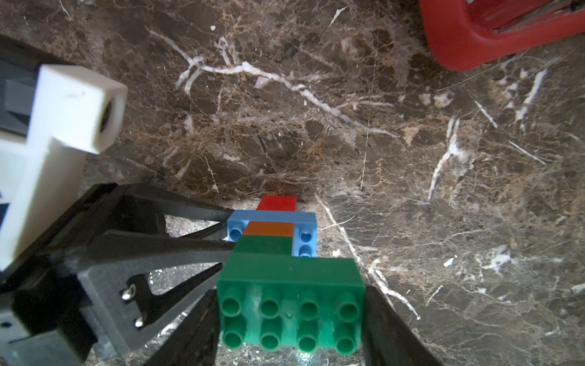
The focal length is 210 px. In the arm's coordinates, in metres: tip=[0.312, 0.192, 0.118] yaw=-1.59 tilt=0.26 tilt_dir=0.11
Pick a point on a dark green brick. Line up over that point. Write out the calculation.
Dark green brick: at (291, 279)
Where the gripper would land: (293, 299)
Gap right in the picture ≈ -0.001 m
Gap up in the picture ≈ 0.013 m
Picture right, in the arm's axes = (cos(yaw), sin(yaw)) = (cos(-1.59), sin(-1.59)) = (-0.019, -1.000)
Picture up, in the arm's axes = (-sin(yaw), cos(yaw)) = (1.000, -0.019)
Move = gap right × picture right + gap up × picture up = -0.001 × (-0.019, -1.000) + 0.013 × (1.000, -0.019) = (0.013, 0.001) m
New position = tip + move = (0.312, 0.192) + (0.013, 0.001) = (0.325, 0.193) m
Length of the move = √(0.013² + 0.001²) = 0.013 m
Already lined up (within 0.02 m)? 0.013 < 0.02, so yes
